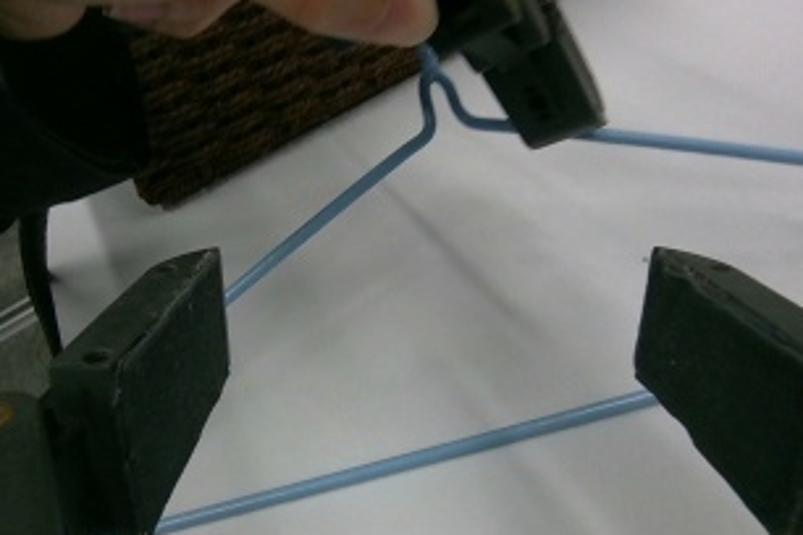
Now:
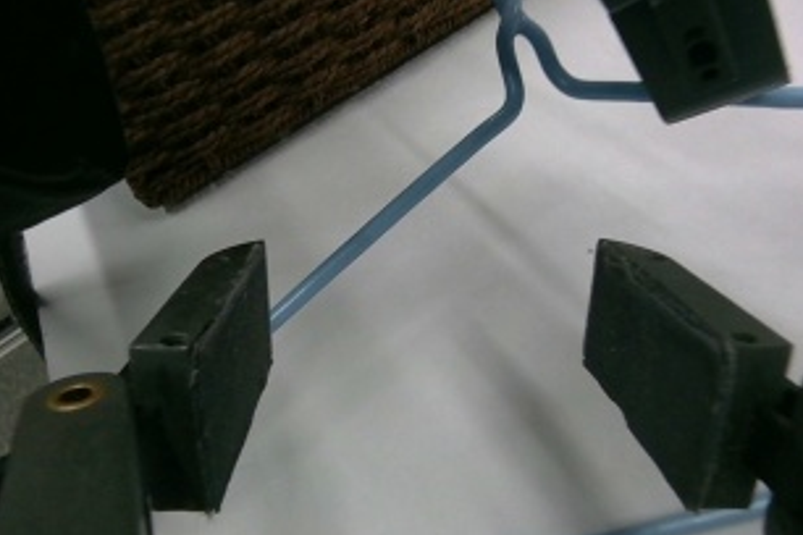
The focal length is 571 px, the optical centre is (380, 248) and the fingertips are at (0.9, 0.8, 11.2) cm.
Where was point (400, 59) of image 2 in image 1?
[363, 96]
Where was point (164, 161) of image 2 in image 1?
[165, 167]
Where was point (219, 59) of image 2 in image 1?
[217, 87]
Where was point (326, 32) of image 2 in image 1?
[304, 72]
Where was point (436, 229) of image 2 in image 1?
[378, 229]
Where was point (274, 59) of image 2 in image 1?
[261, 90]
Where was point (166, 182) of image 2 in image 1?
[166, 184]
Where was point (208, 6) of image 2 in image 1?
[212, 47]
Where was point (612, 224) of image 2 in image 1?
[515, 230]
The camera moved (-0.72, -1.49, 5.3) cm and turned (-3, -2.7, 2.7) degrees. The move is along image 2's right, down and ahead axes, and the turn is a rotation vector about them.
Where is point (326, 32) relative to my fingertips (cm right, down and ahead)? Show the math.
In image 1: (304, 72)
Lens distortion: small
Without the rotation = (304, 72) rotated by (3, 2.7, -2.7) degrees = (321, 43)
Shift in y = 43 - 32 = 11 px
Pixels from centre = 43 - 248 = -205 px
Depth = (focal length · move down - pixels from centre · move ahead) / shift = (571 · (-1.49) - (-205) · 5.3) / 11 = (-850.79 - (-1086.5)) / 11 = 235.71 / 11 = 21.4 cm
Right of the camera = (x - centre x) · depth / focal length = (326 - 380) · 21.4 / 571 = -2.0 cm
Down from the camera = (y - centre y) · depth / focal length = (32 - 248) · 21.4 / 571 = -8.1 cm
From the fingertips = (right, down, depth) - fingertips = (-2.0, -8.1, 21.4) - (0.9, 0.8, 11.2) = (-2.9, -8.9, 10.2) cm
If I closed now, would that point be between the fingertips? no
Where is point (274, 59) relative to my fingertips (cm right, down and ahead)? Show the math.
In image 1: (261, 90)
Lens distortion: small
Without the rotation = (261, 90) rotated by (3, 2.7, -2.7) degrees = (279, 64)
Shift in x = 279 - 274 = 5 px, too small to triangulate
Estimated depth ≈ 21.9 cm
Right of the camera = (x - centre x) · depth / focal length = (274 - 380) · 21.9 / 571 = -4.1 cm
Down from the camera = (y - centre y) · depth / focal length = (59 - 248) · 21.9 / 571 = -7.2 cm
From the fingertips = (right, down, depth) - fingertips = (-4.1, -7.2, 21.9) - (0.9, 0.8, 11.2) = (-5.0, -8.0, 10.7) cm
If I closed now, would that point be between the fingertips? no
